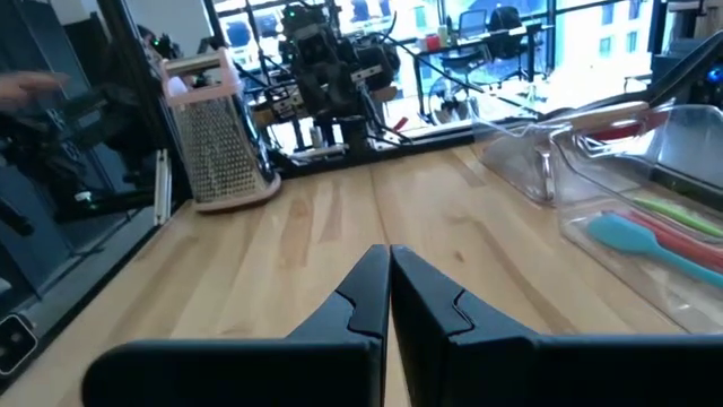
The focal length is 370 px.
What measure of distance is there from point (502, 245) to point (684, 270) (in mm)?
153

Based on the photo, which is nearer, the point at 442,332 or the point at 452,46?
the point at 442,332

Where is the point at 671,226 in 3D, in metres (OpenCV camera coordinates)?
(0.316, 0.025, 0.370)

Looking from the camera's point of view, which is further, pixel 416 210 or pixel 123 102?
pixel 123 102

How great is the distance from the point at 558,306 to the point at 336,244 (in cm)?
25.7

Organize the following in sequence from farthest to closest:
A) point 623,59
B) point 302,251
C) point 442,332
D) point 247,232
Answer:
1. point 623,59
2. point 247,232
3. point 302,251
4. point 442,332

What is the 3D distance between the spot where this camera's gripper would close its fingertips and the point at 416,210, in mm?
411

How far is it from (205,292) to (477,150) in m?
0.520

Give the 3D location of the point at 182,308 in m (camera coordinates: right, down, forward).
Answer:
(-0.195, 0.116, 0.401)

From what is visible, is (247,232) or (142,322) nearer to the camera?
(142,322)

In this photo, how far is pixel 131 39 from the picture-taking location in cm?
63.4

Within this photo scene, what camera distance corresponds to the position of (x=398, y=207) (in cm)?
53.6

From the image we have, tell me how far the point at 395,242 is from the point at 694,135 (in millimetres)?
360

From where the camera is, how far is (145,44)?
651 millimetres

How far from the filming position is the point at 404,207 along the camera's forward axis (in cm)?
53.2

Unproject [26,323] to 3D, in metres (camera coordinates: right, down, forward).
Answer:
(-0.343, 0.125, 0.374)

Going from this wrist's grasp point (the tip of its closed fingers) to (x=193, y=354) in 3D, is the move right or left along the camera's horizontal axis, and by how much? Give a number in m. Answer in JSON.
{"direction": "left", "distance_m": 0.026}

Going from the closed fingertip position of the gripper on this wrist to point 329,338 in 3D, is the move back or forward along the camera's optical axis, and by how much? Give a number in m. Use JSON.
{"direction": "back", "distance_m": 0.052}

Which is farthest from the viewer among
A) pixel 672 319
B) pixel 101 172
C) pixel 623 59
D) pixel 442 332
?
pixel 623 59

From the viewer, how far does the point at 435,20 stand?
13.020 feet

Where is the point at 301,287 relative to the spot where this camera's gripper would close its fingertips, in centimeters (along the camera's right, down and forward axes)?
(-7.5, 7.3, 28.8)

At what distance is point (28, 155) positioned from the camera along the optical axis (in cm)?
69.8

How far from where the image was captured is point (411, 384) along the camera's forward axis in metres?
0.084

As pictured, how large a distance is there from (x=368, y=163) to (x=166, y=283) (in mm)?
426

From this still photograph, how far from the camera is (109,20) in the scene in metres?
0.618

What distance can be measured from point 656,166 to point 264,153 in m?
0.588

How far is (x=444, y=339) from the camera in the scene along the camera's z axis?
62 millimetres
